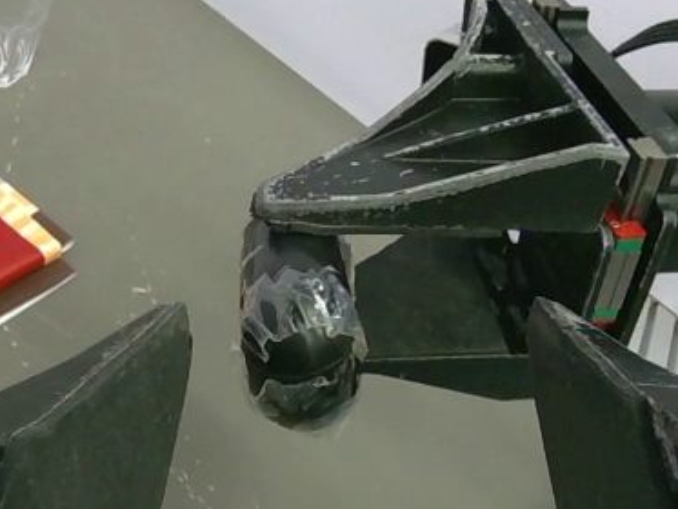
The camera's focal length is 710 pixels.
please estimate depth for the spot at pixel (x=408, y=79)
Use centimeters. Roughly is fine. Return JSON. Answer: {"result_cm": 72}
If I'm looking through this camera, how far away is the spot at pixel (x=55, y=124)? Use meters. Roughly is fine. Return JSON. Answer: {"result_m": 0.51}
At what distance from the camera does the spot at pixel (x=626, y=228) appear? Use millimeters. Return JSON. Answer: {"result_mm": 168}
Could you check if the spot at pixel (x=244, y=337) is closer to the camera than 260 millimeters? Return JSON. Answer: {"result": true}
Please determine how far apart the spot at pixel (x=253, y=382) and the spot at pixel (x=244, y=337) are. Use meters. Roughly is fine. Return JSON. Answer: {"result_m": 0.01}
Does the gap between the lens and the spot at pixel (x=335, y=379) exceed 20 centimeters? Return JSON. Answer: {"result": false}
